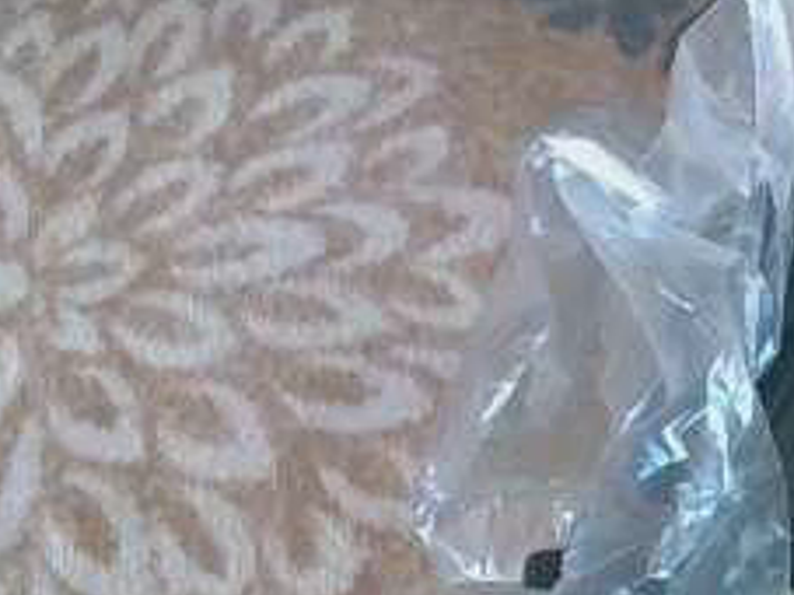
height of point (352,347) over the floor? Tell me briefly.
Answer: Point (352,347) is 0.0 centimetres above the floor.
